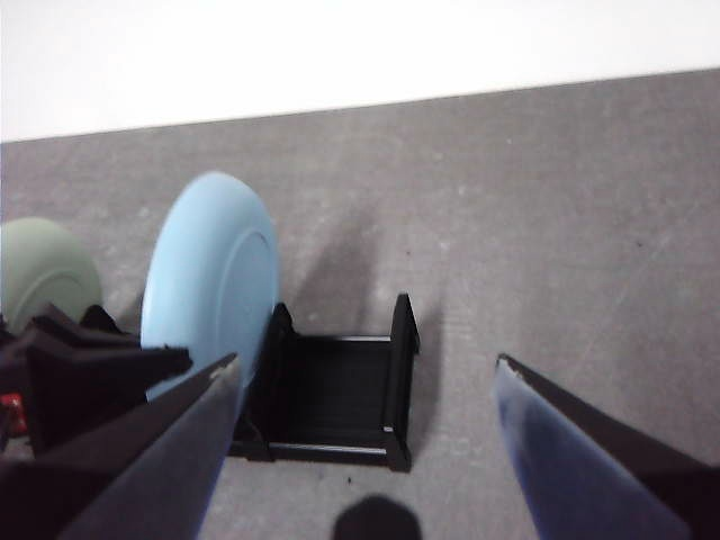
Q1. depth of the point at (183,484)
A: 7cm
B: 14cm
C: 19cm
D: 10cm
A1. D

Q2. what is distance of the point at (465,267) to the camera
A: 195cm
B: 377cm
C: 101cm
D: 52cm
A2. D

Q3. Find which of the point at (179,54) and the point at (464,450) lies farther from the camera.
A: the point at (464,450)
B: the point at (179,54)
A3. B

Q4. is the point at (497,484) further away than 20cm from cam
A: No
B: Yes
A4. B

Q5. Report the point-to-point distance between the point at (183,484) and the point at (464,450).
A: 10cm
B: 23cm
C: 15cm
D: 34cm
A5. D

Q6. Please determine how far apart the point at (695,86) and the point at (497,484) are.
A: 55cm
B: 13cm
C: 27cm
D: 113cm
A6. A

